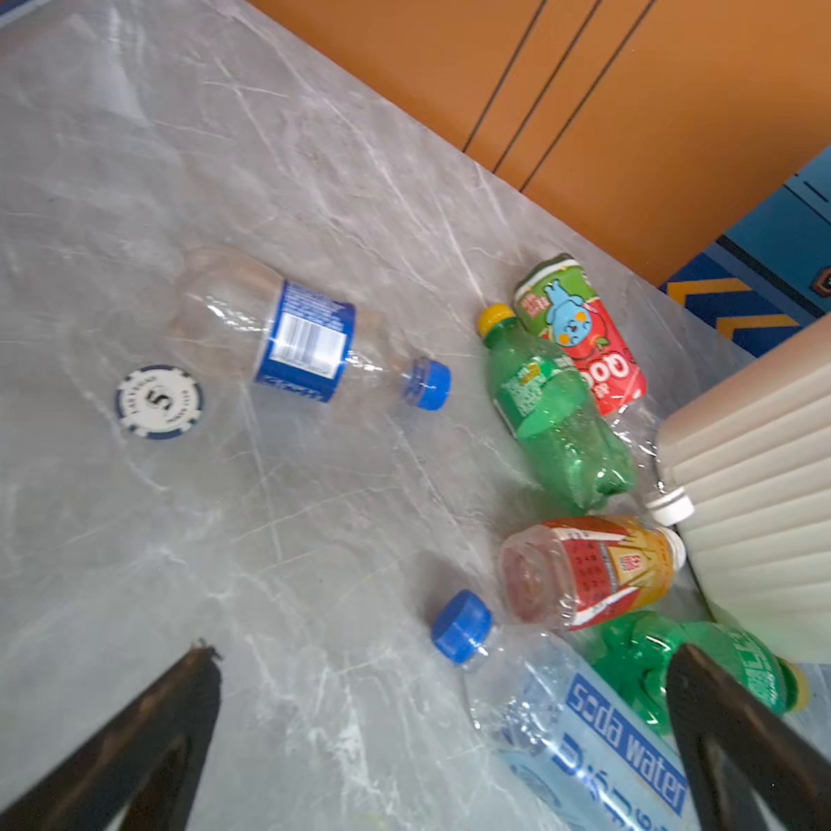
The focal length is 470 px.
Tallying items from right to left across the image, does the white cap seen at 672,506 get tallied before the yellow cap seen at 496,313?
yes
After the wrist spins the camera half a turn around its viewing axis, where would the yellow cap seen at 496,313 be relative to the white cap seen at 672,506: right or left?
right
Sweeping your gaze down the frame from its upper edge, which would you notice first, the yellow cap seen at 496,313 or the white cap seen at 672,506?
the yellow cap
